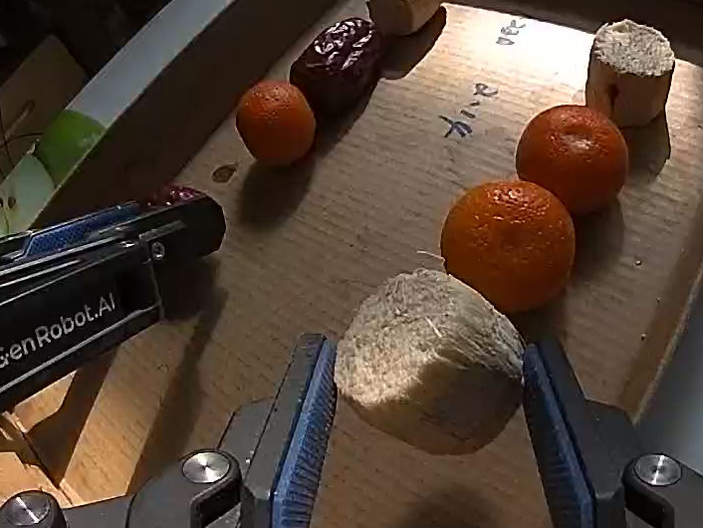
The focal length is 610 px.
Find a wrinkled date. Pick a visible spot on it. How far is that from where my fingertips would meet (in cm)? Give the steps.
Where the fingertips would meet: at (429, 360), depth ≈ 12.9 cm
Wrinkled date: at (336, 68), depth ≈ 22.3 cm
Ahead = object depth − fingertip depth = 22.3 − 12.9 = 9.4 cm
Right of the fingertips ≈ -3.4 cm
Down from the fingertips ≈ -8.2 cm
Straight-line distance = √(ahead² + right² + down²) = √(9.4² + (-3.4)² + (-8.2)²) = 12.9 cm
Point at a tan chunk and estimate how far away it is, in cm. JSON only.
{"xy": [629, 59], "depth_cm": 18.5}
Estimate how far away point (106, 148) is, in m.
0.22
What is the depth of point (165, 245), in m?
0.16
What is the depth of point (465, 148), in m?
0.21
